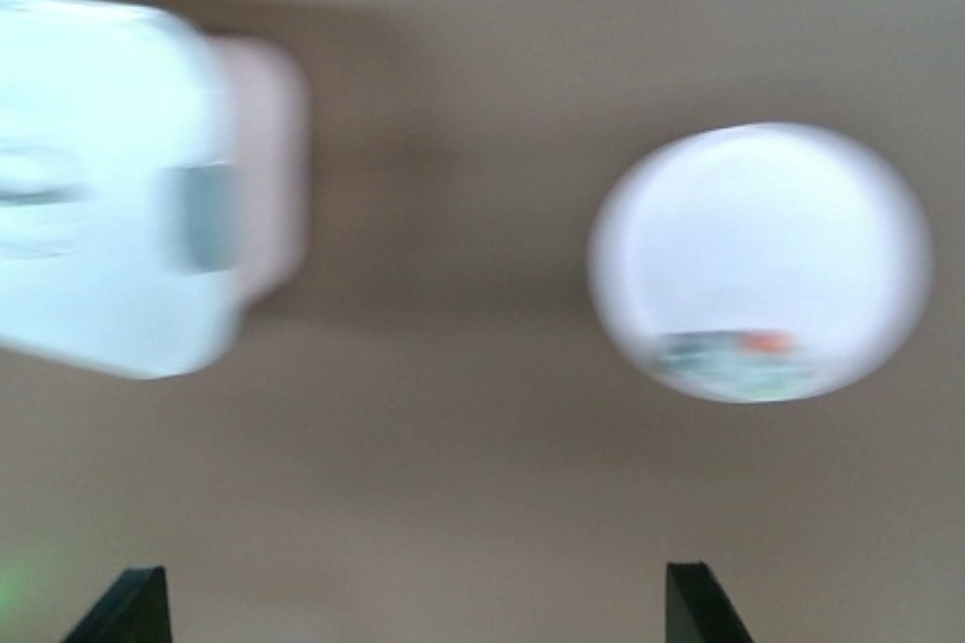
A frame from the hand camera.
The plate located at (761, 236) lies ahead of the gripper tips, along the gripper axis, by thirty-eight centimetres.
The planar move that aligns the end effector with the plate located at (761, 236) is twenty centimetres to the right and four centimetres up.
